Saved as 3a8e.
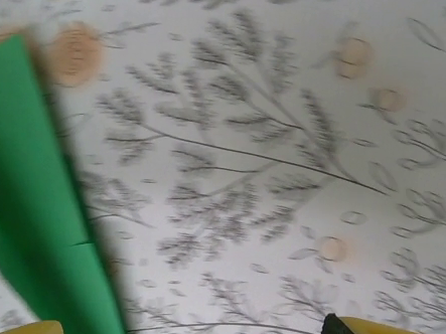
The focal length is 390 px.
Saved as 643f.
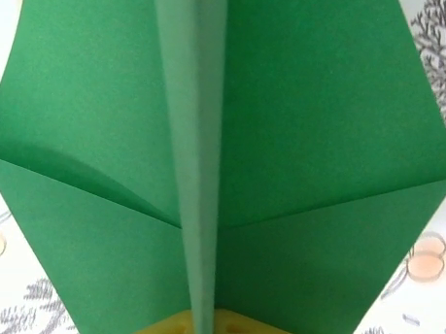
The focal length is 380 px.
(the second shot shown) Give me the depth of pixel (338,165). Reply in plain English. The picture puts pixel (338,165) at a depth of 3.8 inches.
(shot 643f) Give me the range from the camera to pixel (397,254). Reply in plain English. In camera coordinates, pixel (397,254) has a depth of 4.0 inches.
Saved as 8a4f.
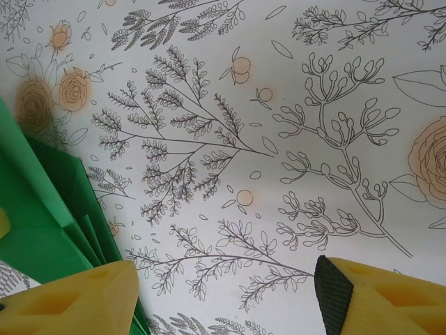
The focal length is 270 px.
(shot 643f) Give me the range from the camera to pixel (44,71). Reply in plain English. The depth at pixel (44,71) is 3.8 inches.
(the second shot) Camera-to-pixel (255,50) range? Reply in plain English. From the look of it, pixel (255,50) is 3.7 inches from the camera.
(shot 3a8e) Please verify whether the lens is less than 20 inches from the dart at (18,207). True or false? True.
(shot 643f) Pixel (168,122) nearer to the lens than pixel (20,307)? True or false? True.
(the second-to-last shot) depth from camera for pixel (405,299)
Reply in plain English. Pixel (405,299) appears at a camera distance of 4.7 inches.
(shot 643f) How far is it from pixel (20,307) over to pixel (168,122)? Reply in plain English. As the crow flies, pixel (20,307) to pixel (168,122) is 3.1 inches.
